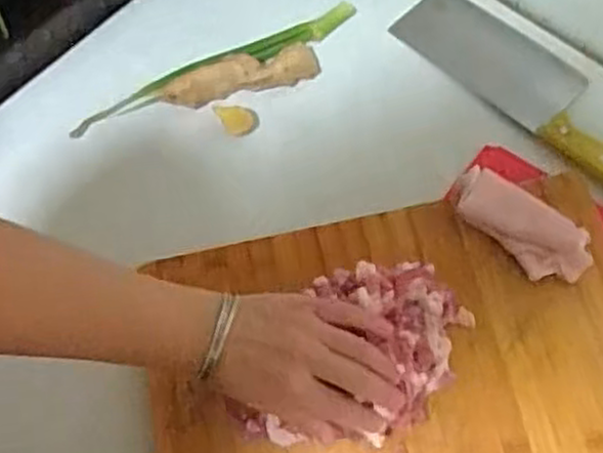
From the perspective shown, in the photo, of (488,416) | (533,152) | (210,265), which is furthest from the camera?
(533,152)

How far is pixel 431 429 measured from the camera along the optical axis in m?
0.54

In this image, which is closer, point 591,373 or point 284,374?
point 284,374

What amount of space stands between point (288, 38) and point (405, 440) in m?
0.39

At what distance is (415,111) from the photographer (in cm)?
70.9

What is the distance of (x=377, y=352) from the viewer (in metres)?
0.51

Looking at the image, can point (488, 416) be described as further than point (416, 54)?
No

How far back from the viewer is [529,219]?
57.6 cm

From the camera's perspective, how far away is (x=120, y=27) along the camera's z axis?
757mm

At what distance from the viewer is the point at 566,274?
578 millimetres

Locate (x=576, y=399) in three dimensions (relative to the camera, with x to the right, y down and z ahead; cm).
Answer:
(19.6, 12.3, 54.4)

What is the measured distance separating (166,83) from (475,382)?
0.38 meters

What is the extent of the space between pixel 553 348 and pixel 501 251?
0.08 meters

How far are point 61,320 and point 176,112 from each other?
328mm

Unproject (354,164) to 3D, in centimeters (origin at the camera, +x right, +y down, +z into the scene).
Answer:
(4.9, -5.7, 70.0)

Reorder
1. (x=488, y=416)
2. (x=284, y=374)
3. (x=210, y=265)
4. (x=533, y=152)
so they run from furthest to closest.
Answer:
(x=533, y=152) > (x=210, y=265) > (x=488, y=416) > (x=284, y=374)

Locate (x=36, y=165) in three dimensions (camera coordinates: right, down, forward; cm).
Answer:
(-24.4, -5.6, 71.2)

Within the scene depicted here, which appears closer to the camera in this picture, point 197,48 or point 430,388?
point 430,388

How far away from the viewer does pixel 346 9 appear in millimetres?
733

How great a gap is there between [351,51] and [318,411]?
0.37 m

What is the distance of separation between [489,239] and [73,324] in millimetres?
323

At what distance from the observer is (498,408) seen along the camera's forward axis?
0.55 metres

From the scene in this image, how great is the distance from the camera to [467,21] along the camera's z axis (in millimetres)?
735
